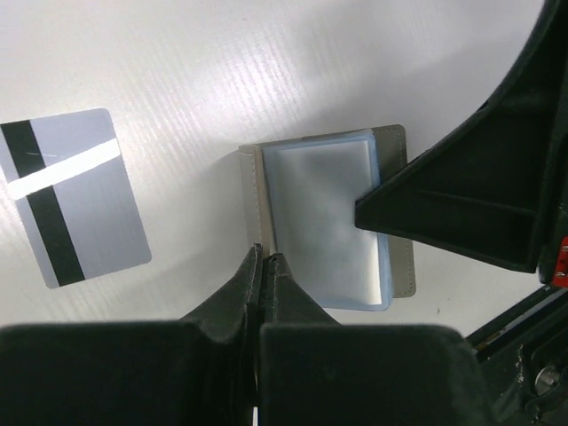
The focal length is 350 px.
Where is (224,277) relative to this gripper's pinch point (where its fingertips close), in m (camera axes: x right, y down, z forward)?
(-0.031, 0.017, 0.060)

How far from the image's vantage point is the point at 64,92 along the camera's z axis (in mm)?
171

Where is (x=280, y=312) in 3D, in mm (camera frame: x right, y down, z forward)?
(-1, 23, 83)

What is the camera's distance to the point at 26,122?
0.168 meters

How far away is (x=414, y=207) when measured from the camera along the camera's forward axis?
0.162 metres

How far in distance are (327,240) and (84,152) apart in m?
0.135

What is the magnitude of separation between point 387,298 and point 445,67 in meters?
0.164

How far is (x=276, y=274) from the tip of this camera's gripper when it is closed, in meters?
0.036

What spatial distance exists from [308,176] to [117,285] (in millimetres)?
121

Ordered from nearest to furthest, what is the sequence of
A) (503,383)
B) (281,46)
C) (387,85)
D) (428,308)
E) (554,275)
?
(554,275)
(281,46)
(387,85)
(428,308)
(503,383)

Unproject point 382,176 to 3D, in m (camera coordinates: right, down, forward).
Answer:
(0.053, -0.023, 0.192)

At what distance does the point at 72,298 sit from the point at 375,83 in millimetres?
219

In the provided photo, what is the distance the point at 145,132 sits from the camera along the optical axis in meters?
0.185

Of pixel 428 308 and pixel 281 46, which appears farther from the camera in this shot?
pixel 428 308

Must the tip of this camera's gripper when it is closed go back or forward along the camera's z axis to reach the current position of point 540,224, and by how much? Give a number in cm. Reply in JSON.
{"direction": "back", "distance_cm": 2.6}

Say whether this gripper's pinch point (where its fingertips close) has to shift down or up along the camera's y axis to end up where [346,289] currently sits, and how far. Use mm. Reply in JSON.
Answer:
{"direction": "down", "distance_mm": 21}

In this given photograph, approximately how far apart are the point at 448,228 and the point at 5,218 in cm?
21.3

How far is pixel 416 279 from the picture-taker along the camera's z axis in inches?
9.98

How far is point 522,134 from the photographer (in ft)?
0.410

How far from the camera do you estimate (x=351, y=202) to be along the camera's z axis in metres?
0.182

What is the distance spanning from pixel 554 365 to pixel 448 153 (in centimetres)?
28.6

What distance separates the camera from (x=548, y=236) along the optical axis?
0.403 feet

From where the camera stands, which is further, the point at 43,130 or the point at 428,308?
the point at 428,308

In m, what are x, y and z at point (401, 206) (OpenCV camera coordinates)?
(0.055, -0.005, 0.165)

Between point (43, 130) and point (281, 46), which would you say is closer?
point (43, 130)

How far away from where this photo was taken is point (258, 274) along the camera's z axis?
0.373ft

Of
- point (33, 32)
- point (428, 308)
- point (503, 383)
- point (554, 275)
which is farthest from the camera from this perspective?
point (503, 383)
